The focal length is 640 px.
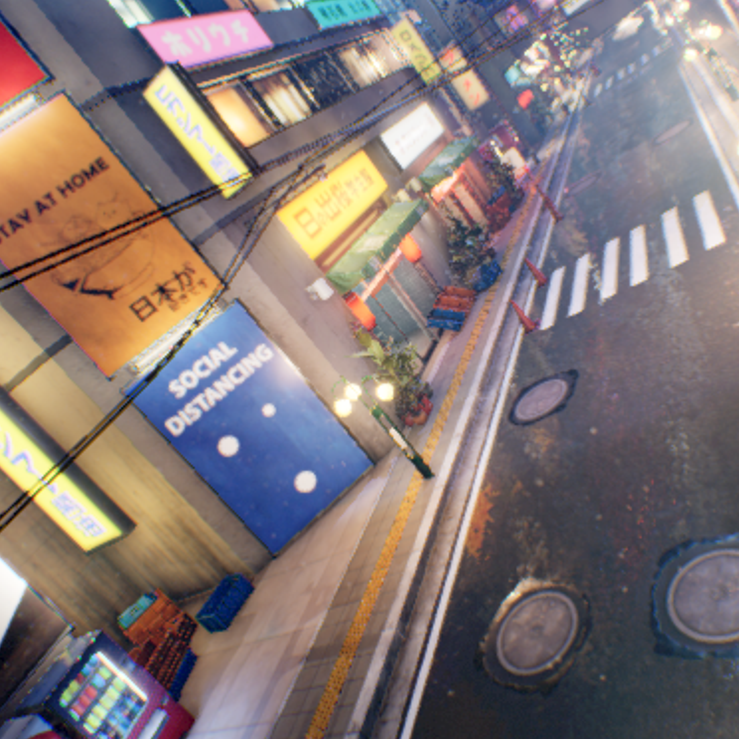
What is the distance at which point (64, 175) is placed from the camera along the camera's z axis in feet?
36.4

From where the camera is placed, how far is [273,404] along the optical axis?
12558mm

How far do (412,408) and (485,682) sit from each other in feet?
21.8

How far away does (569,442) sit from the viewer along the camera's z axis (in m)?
9.87

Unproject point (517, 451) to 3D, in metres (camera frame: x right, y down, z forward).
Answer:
(2.49, 1.33, 10.63)

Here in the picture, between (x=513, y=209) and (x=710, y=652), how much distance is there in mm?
20504

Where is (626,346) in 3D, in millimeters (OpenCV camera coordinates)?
(4532, -432, 10979)

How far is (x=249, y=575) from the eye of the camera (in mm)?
13188

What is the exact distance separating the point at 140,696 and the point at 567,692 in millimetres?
6516

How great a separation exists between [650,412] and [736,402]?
48.5 inches

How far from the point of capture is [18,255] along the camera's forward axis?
11073 mm

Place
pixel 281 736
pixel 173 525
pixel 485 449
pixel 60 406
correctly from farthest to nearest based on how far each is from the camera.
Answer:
pixel 173 525 > pixel 60 406 > pixel 485 449 > pixel 281 736

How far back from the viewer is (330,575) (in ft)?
36.3

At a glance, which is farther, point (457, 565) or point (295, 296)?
point (295, 296)

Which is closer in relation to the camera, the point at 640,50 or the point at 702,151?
the point at 702,151

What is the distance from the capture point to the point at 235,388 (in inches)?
485

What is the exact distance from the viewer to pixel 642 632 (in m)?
6.45

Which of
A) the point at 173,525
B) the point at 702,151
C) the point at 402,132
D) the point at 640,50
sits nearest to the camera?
the point at 173,525

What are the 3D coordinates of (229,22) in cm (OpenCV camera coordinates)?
(-338, -845, 1495)

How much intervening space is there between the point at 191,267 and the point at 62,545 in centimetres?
684

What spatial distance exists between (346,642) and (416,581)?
4.15 feet

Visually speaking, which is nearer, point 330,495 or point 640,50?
point 330,495

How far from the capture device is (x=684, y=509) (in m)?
7.30
